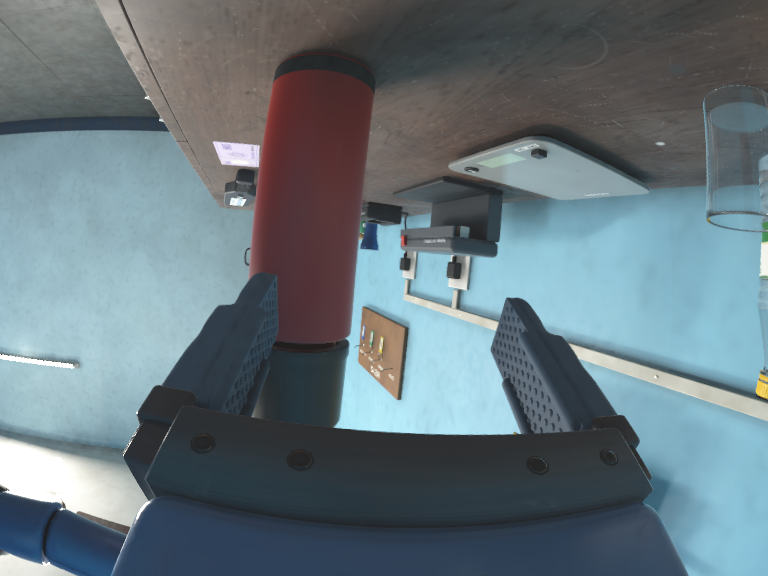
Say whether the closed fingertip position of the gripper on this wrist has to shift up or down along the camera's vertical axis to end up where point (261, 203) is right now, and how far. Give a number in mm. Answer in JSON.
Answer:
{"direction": "up", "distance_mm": 66}

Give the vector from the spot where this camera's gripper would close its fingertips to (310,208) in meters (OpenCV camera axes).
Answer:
(-0.047, -0.059, 0.062)

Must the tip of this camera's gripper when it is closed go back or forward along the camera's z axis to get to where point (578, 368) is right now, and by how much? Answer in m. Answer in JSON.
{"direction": "back", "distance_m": 0.047}

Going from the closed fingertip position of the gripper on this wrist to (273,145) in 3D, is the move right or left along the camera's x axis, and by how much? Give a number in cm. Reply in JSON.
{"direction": "left", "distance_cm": 7.4}

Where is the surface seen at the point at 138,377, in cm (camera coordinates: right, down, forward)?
(-200.0, 72.9, 246.9)

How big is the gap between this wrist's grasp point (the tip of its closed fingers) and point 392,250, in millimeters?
1128

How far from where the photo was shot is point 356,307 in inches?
63.74

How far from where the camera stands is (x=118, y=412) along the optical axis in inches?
94.97

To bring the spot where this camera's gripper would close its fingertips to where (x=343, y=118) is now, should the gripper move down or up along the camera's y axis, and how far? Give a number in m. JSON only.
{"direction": "up", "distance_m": 0.120}

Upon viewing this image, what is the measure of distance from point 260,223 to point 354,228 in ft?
0.202

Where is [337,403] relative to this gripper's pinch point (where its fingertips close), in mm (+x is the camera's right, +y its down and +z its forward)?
(-36, 71, 98)

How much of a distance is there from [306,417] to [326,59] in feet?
0.781

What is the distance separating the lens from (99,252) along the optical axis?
7.418 ft

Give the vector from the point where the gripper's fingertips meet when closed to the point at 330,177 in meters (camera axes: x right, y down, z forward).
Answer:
(-0.036, -0.079, 0.065)

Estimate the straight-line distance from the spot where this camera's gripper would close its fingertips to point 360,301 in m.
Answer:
1.422

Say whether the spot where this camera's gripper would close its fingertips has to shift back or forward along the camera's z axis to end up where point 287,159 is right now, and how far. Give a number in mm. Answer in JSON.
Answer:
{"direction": "forward", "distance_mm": 60}

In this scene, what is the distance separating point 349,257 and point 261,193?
7.2cm

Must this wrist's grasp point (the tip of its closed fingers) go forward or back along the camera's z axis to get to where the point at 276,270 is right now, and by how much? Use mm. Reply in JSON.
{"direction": "forward", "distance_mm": 65}

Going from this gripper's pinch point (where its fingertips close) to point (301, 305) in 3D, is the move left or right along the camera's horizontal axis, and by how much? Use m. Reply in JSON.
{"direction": "left", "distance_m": 0.053}

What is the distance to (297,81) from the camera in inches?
8.21
